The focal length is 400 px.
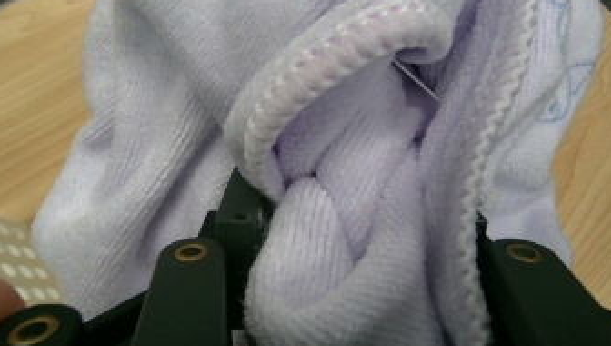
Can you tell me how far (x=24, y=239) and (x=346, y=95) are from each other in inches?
9.86

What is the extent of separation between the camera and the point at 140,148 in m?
0.096

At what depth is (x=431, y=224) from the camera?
78 mm

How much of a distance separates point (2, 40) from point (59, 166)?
111 millimetres

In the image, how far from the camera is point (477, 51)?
0.078 meters

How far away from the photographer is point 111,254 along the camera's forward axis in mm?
94

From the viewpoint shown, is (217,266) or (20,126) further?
(20,126)

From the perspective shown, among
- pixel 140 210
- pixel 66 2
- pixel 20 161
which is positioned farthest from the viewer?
pixel 66 2

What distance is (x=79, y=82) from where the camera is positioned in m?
0.283

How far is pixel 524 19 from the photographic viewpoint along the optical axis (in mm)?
72

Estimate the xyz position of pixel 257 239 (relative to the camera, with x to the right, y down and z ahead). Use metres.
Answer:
(-0.010, 0.013, 0.079)

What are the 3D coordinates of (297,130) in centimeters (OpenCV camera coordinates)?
(-0.2, -0.9, 8.0)

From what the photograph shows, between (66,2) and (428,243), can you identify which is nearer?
(428,243)

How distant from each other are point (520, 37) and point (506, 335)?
5.1 cm

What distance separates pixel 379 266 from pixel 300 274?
0.014 metres

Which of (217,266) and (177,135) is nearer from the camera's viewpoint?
(217,266)

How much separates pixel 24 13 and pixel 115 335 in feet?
1.074

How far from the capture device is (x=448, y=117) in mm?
81

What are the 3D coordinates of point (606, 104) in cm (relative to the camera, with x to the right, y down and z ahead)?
(23.0, -5.2, 30.9)

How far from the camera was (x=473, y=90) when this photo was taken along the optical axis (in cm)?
7.7

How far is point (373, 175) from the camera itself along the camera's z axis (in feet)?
0.269

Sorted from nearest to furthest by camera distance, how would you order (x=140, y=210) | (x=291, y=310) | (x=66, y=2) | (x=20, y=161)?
(x=291, y=310), (x=140, y=210), (x=20, y=161), (x=66, y=2)
